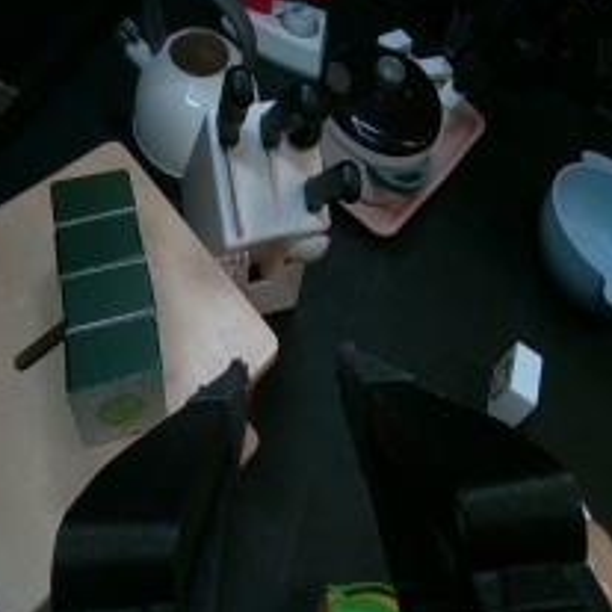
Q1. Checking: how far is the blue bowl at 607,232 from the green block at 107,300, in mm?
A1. ~504 mm

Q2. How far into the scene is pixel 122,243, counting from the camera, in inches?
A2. Looks like 9.8 in.

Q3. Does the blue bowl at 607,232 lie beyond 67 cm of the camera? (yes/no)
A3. no

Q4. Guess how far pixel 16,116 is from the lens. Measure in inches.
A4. Pixel 16,116 sits about 17.2 in away.

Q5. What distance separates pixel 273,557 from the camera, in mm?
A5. Close to 317 mm.

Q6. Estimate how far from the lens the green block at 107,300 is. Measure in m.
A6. The green block at 107,300 sits about 0.231 m away.

